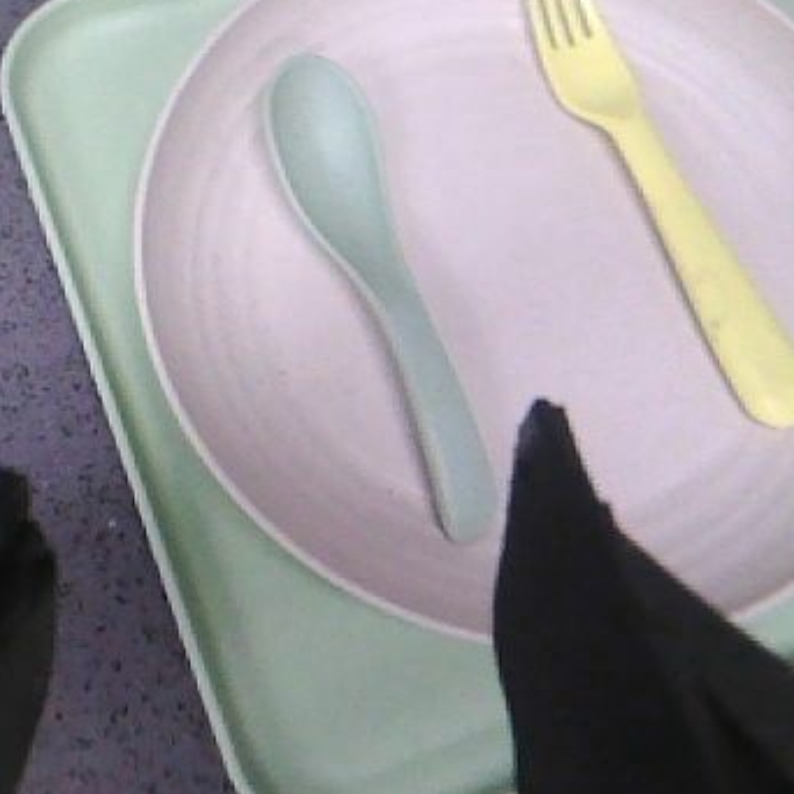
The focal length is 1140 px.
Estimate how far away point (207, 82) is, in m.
0.34
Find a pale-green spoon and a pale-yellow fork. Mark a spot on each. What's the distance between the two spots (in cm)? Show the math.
Pale-green spoon: pixel (374, 275), depth ≈ 33.4 cm
Pale-yellow fork: pixel (676, 242), depth ≈ 34.8 cm
Difference in the image plane ≈ 9.4 cm
Depth difference = 34.8 - 33.4 = 1.4 cm
Total distance = √(difference in the image plane² + depth difference²) = √(9.4² + 1.4²) = 9.5 cm
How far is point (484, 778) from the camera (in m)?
0.29
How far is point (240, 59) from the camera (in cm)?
35.4
